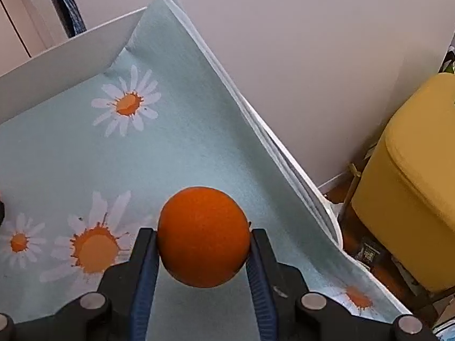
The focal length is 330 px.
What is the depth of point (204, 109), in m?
0.174
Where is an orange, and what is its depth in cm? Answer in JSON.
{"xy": [203, 230], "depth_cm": 10.5}
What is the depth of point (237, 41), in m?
0.379
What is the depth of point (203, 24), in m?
0.337
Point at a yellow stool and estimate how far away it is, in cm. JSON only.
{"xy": [449, 201], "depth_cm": 45.6}
